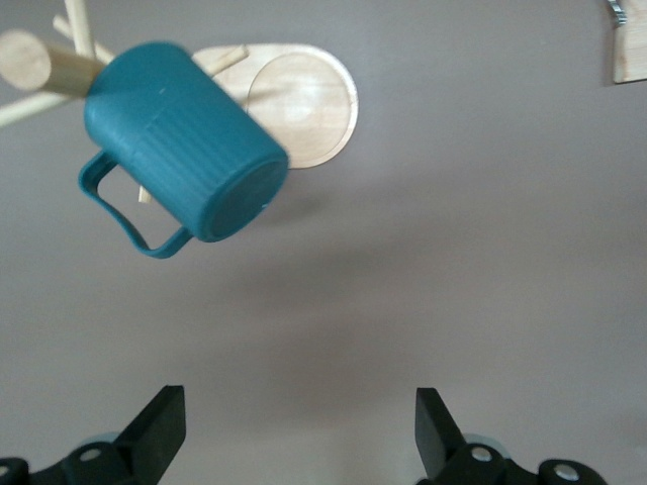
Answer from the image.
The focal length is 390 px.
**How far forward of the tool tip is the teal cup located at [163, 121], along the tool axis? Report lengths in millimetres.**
Around 57 millimetres to go.

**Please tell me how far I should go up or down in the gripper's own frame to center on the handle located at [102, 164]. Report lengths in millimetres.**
For the arm to point straight at the handle located at [102, 164], its up/down shift in the tool frame is 107 millimetres up.

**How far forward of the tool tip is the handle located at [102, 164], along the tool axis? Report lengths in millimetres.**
Around 88 millimetres to go.

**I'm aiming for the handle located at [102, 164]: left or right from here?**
Pretty sure it's left.

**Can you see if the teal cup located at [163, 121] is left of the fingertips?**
yes

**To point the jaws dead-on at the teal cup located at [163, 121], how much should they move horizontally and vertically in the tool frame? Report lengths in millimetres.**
Move 78 millimetres to the left and 125 millimetres up.

